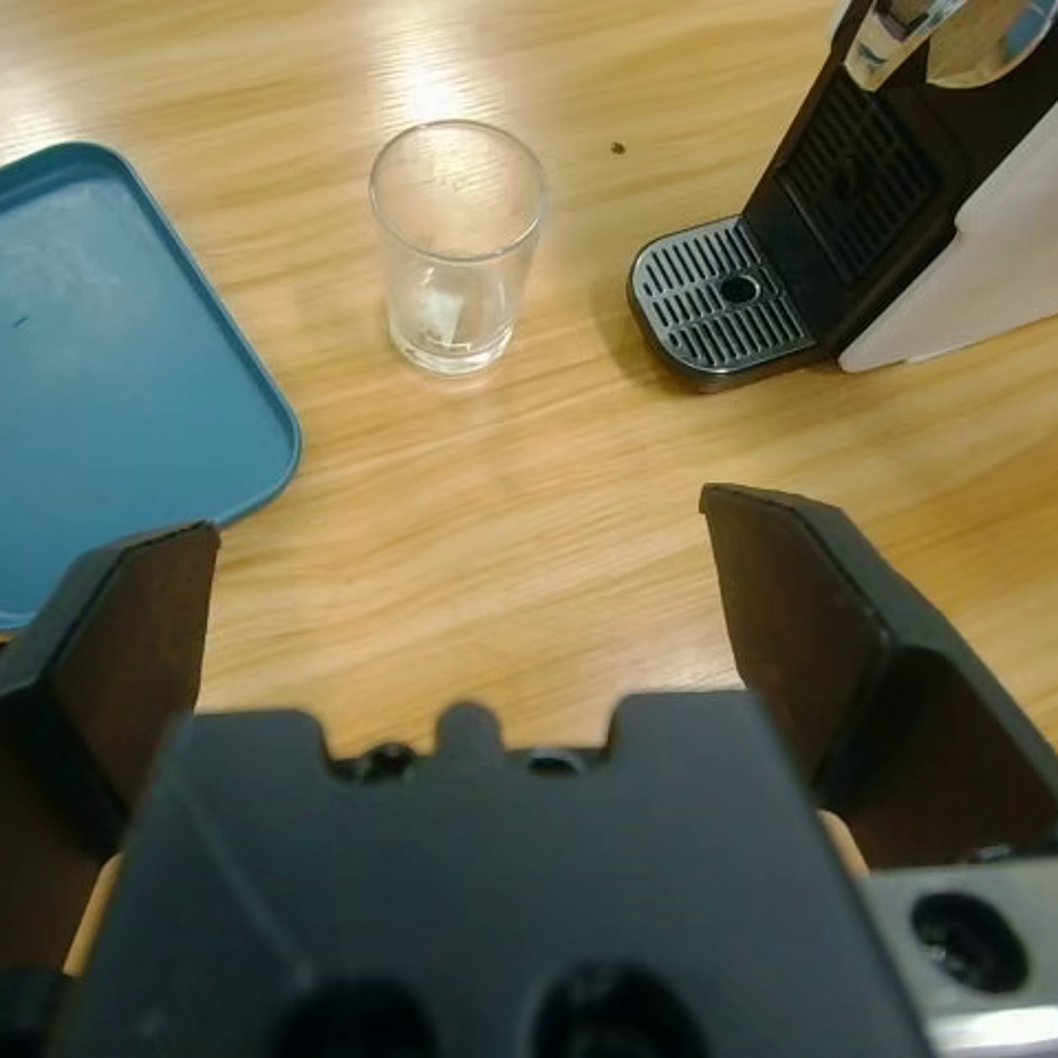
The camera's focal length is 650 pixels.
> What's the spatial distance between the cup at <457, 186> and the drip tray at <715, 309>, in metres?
Looks like 0.137 m.
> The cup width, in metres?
Roughly 0.062 m.
